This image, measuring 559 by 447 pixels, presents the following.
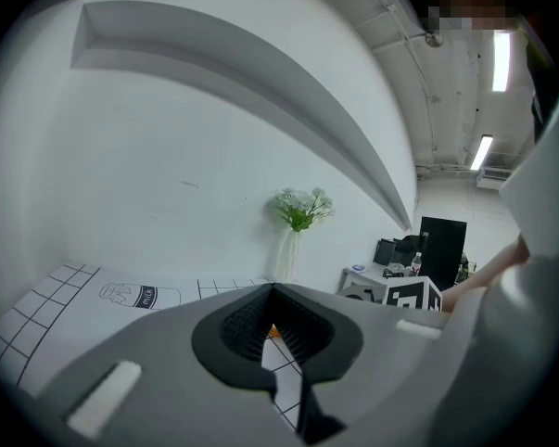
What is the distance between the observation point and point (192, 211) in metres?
0.344

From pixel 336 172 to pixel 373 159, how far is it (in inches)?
11.27

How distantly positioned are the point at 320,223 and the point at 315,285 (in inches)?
14.17

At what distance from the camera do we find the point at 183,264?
0.348 metres

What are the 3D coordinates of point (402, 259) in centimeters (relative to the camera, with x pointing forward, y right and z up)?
(145.4, 158.6, -47.2)

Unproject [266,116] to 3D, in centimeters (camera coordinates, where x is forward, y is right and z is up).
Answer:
(40.7, -4.3, 36.9)

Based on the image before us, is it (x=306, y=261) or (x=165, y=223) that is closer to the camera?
(x=165, y=223)

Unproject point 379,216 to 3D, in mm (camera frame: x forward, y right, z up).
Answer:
(1219, 988, 62)

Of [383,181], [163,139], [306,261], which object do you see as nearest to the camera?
[163,139]

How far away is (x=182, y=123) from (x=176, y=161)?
0.107 meters

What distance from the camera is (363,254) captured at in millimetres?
1116

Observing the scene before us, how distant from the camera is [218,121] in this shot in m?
0.327

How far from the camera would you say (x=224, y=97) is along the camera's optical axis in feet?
1.032

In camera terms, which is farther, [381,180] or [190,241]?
[381,180]

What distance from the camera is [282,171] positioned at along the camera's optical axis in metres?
0.489

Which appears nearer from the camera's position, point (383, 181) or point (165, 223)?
point (165, 223)

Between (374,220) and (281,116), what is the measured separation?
1.149 m

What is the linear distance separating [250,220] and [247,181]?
0.417 ft

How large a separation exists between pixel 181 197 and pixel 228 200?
134 mm

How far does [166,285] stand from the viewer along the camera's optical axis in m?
0.297

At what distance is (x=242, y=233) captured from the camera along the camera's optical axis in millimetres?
445

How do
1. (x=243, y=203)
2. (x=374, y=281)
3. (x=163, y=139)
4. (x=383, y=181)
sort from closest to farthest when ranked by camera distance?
(x=163, y=139) → (x=243, y=203) → (x=374, y=281) → (x=383, y=181)

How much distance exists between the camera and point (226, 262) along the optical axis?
429mm
